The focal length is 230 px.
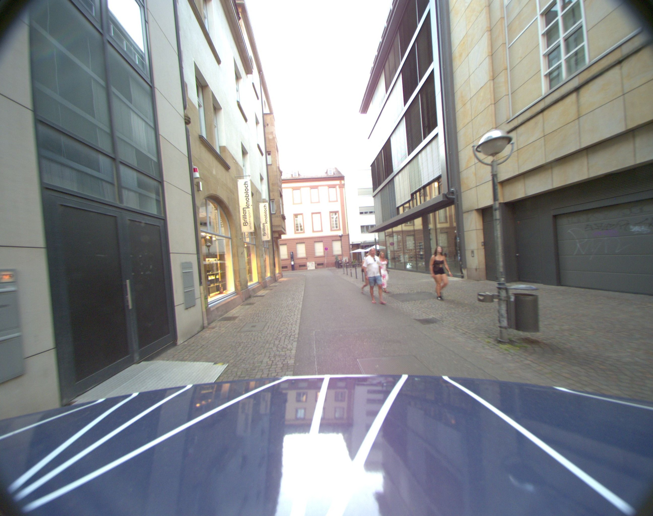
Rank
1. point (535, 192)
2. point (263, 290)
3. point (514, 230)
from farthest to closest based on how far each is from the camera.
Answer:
point (263, 290)
point (514, 230)
point (535, 192)

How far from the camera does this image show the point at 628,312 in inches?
198

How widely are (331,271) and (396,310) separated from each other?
20.0 metres

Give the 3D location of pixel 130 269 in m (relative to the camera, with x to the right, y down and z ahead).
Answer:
(-3.01, 0.14, 3.51)

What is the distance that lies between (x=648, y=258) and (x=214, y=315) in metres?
11.0

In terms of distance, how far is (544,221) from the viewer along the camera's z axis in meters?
7.65

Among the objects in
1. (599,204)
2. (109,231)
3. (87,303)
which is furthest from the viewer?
(599,204)

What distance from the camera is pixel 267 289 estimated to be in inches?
524

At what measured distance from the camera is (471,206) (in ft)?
32.8

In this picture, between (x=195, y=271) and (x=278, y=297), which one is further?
(x=278, y=297)

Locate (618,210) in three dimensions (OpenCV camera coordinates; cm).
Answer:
(747, -128, 589)

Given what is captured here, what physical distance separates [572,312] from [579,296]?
187 cm

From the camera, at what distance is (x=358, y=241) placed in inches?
1383

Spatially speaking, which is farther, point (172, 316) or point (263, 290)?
point (263, 290)

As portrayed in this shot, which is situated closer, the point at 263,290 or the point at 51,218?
the point at 51,218

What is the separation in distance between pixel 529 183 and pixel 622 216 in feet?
8.04

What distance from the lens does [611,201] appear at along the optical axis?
5.93m

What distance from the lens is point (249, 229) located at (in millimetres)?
9221

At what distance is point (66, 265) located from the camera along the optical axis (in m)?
2.54

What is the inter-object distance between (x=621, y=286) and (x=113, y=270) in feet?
36.0

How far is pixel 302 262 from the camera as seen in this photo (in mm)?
34511

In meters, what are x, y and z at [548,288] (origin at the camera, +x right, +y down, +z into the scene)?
(7.40, 0.93, 7.68)

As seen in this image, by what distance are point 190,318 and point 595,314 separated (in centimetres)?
890
